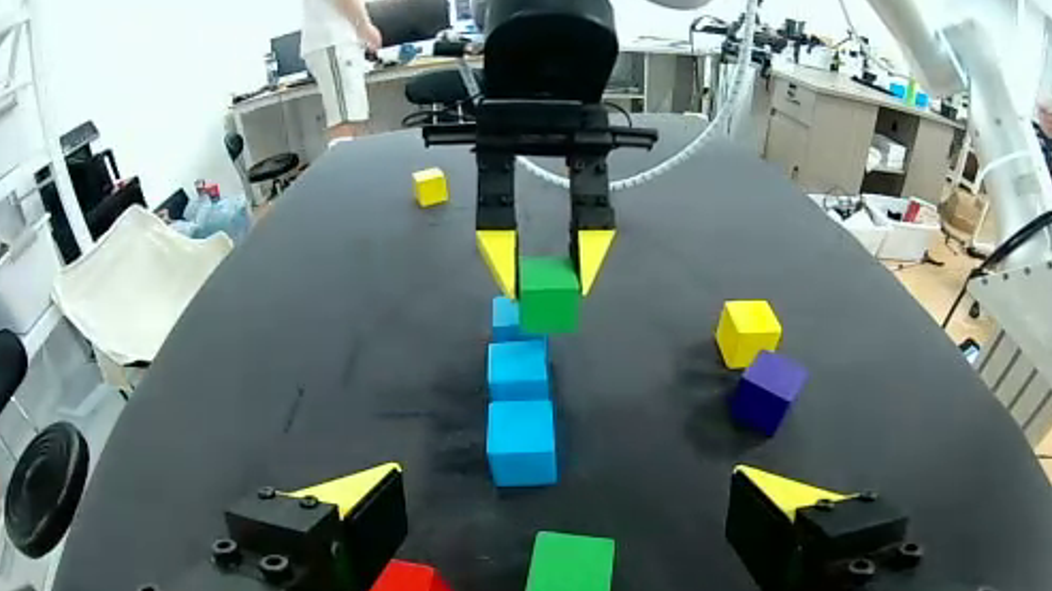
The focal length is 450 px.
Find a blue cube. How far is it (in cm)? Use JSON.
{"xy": [523, 459], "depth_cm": 19.5}
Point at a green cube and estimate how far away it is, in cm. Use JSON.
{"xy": [570, 566], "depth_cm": 14.8}
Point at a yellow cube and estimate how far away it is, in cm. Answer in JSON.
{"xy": [750, 329], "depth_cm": 25.2}
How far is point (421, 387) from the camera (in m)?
0.261
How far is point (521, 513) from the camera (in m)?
0.197
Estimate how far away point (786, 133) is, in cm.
184.2
